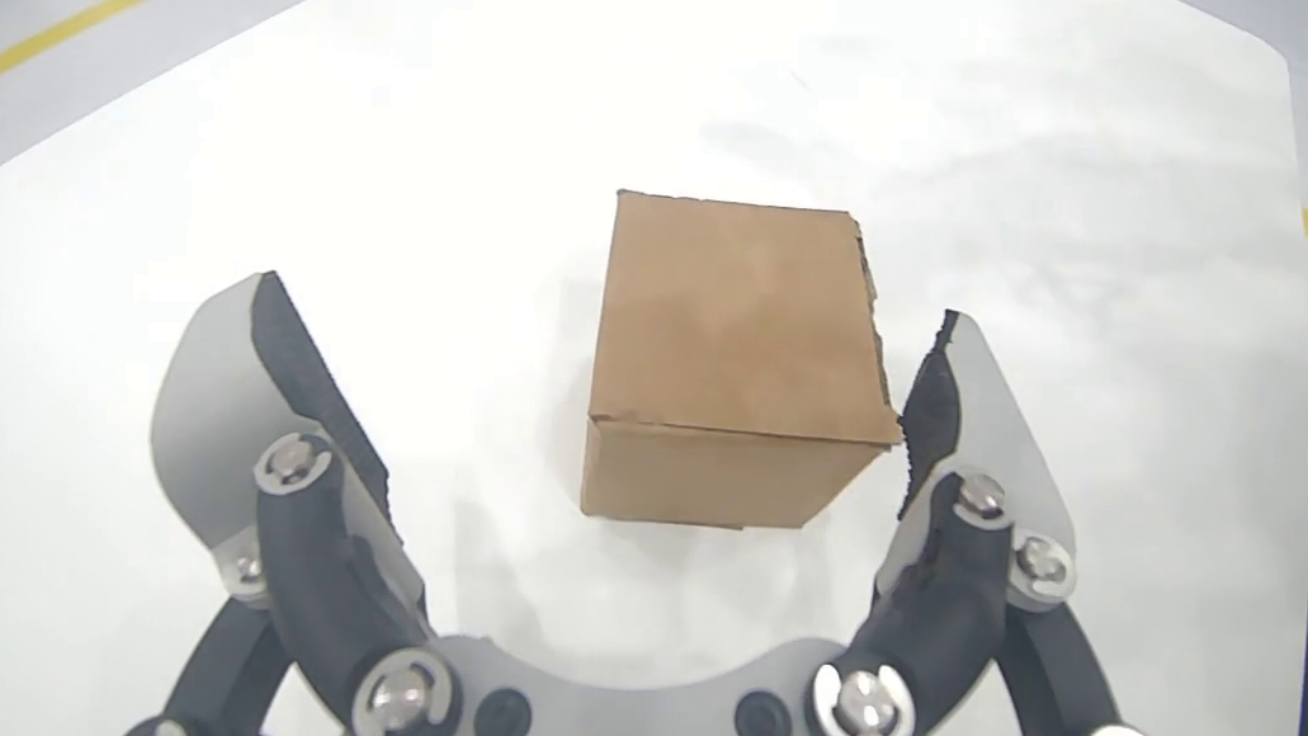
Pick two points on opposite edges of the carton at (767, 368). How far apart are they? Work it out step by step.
Physical size ≈ 7.8 cm
Edge pixels: (595, 352), (886, 380)
Size in the image = √((886 − 595)² + (380 − 352)²) = 292 px
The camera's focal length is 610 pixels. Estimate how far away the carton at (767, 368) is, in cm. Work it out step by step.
Depth = focal length × physical size / size in the image = 610 × 7.8 / 292 = 16.3 cm
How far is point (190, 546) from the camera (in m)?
0.197
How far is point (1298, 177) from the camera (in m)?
0.363
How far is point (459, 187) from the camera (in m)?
0.300
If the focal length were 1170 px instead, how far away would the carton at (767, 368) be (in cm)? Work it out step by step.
Depth = focal length × physical size / size in the image = 1170 × 7.8 / 292 = 31.3 cm
